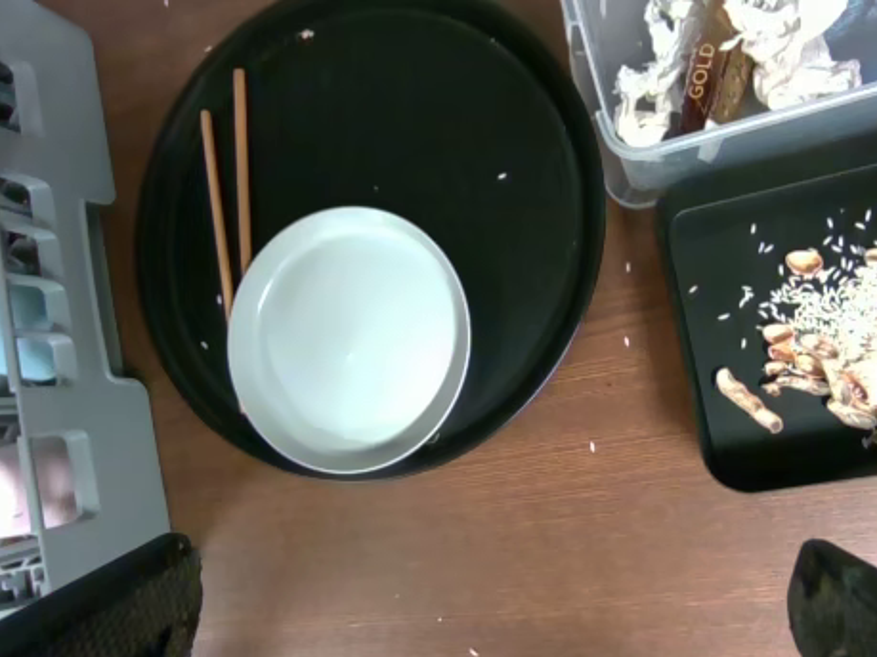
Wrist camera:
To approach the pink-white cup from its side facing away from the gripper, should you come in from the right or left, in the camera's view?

Left

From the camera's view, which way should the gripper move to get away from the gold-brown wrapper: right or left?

Left

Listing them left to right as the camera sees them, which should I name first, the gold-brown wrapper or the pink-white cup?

The pink-white cup

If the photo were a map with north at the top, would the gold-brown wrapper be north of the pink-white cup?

Yes

